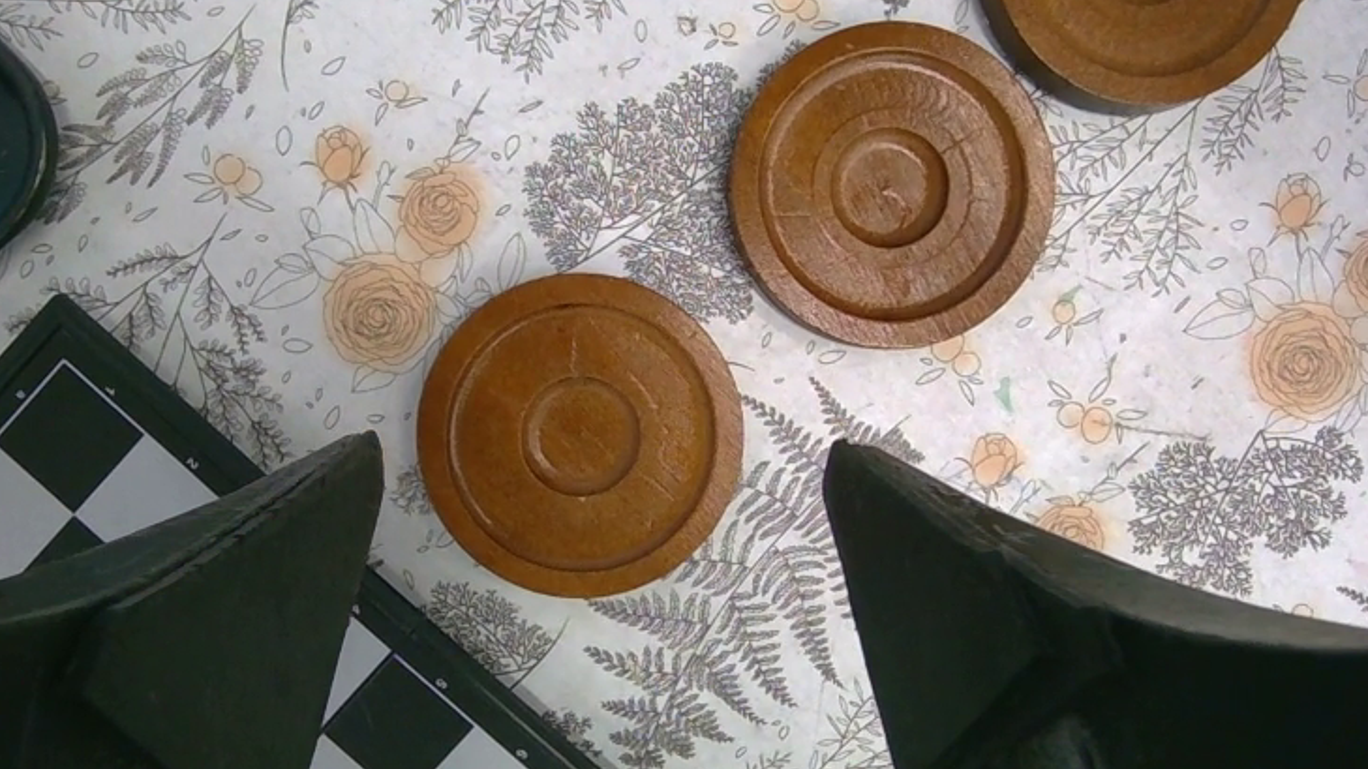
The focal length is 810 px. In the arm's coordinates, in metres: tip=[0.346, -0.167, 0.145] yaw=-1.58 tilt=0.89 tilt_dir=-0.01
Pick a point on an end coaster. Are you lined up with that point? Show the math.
End coaster: at (578, 415)
Where the gripper would land if it went straight down: (603, 424)
Offset right in the image ≈ -0.009 m
Offset up in the image ≈ 0.003 m
Image right, in the arm's axes = (cos(yaw), sin(yaw)) = (cos(-1.58), sin(-1.58)) = (-0.009, -1.000)
Image up, in the arm's axes = (-sin(yaw), cos(yaw)) = (1.000, -0.009)
Move = offset right * image right + offset up * image up = -0.009 * (-0.009, -1.000) + 0.003 * (1.000, -0.009) = (0.003, 0.009) m
Goal = tip + move = (0.346, -0.167) + (0.003, 0.009) = (0.349, -0.158) m
Distance to move = sqrt(0.003^2 + 0.009^2) = 0.009 m
Lined up (within 0.02 m)? 0.009 < 0.02, so yes
